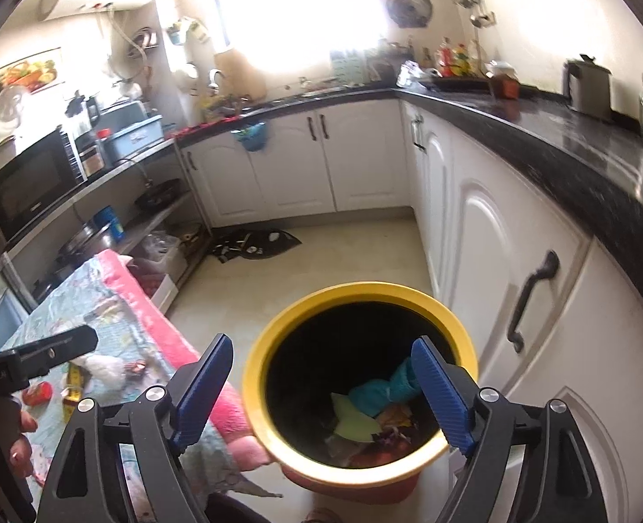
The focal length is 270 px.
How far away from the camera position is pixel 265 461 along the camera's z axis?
204 mm

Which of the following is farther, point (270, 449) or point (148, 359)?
point (148, 359)

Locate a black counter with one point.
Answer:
(566, 156)

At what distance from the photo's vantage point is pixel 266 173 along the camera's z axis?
1417 mm

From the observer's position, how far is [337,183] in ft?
4.607

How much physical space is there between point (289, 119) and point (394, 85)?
0.677 m

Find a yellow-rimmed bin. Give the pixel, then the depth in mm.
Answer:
[368,290], 377 mm

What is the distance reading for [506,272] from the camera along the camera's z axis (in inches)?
10.53

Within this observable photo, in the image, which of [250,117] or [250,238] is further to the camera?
[250,238]

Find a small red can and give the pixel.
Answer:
(37, 394)

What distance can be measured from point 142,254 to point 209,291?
0.419 metres

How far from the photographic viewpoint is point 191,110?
1.562m

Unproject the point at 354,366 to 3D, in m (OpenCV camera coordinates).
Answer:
(0.056, 0.180, 0.433)

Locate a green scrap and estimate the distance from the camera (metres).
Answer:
(353, 424), 0.386 metres

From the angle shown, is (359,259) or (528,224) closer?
(528,224)

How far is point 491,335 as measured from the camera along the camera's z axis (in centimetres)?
31.2

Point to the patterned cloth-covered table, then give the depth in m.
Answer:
(109, 314), 0.371 m

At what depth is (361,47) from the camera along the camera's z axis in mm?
1318

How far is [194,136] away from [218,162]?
227 mm

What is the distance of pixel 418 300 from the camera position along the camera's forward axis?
0.340 meters

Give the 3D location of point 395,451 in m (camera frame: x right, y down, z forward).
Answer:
(0.121, 0.308, 0.347)

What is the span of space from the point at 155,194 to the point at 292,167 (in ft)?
2.681
